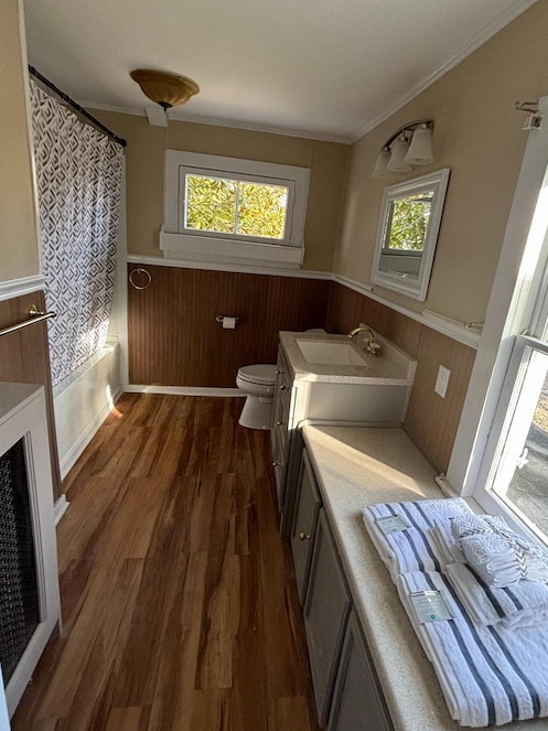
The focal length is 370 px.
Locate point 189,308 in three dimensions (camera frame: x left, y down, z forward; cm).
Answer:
(71, -50, 316)

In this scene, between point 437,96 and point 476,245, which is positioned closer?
point 476,245

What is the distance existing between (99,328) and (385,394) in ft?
7.12

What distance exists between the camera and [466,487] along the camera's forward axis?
126 cm

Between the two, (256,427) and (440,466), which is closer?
(440,466)

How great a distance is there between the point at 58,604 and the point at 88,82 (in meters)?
2.70

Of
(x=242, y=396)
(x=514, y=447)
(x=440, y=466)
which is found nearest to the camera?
(x=514, y=447)

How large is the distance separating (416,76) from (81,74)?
72.4 inches

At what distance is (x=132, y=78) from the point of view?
6.63 ft

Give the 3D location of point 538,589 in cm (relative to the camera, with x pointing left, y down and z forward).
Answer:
(-60, 51, 83)

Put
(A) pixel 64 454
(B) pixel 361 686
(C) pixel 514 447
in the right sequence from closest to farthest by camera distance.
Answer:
1. (B) pixel 361 686
2. (C) pixel 514 447
3. (A) pixel 64 454

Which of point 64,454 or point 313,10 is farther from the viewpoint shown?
point 64,454

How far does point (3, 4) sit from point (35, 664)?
226cm

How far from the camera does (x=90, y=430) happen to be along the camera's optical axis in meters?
2.68

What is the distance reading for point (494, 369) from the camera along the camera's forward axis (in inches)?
44.0

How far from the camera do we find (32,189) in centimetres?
157

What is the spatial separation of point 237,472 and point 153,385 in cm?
137

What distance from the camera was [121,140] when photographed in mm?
2661

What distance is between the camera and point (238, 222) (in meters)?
2.95

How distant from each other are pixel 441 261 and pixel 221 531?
169 centimetres

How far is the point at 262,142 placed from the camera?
2798 mm

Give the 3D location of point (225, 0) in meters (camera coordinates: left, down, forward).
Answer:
(0.17, -1.29, 1.25)

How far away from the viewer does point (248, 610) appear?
1575 millimetres
